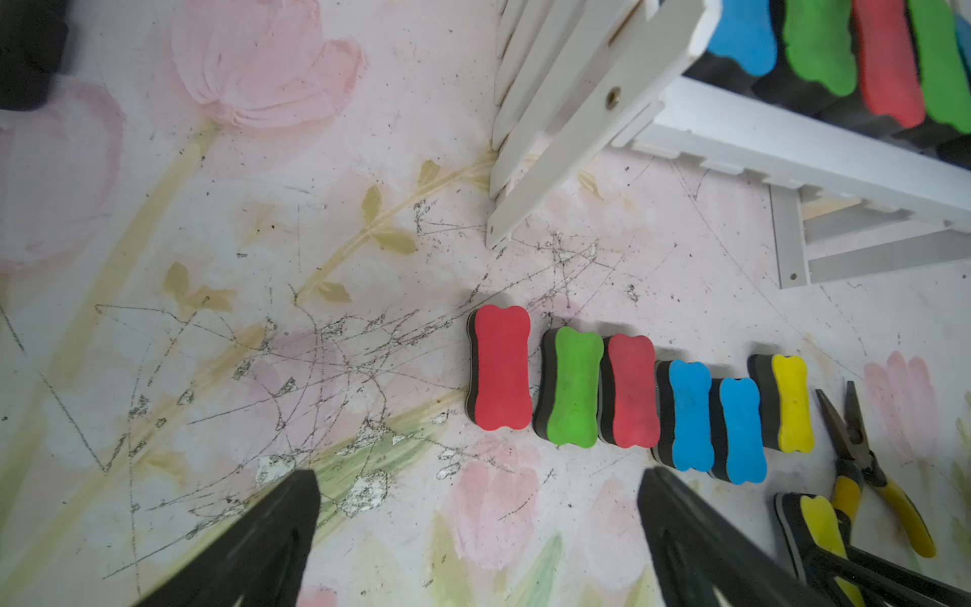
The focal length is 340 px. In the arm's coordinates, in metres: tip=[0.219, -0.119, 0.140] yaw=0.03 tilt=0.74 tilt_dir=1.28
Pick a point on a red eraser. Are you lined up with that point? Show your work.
Red eraser: pixel (498, 367)
Spot straight below the gripper: (424, 427)
Offset right in the image ~ 0.041 m
Offset up in the image ~ 0.034 m
Image right, in the arm's axes = (cos(yaw), sin(yaw)) = (cos(0.03), sin(0.03)) = (1.000, 0.030)
Image up, in the arm's axes = (-sin(yaw), cos(yaw)) = (-0.030, 1.000)
Move = offset right * image right + offset up * image up = 0.041 * (1.000, 0.030) + 0.034 * (-0.030, 1.000) = (0.040, 0.035) m
New position = tip + move = (0.219, -0.119) + (0.040, 0.035) = (0.259, -0.084) m
Distance to move = sqrt(0.040**2 + 0.035**2) = 0.053 m
Lined up (within 0.02 m)? 0.053 >= 0.02, so no
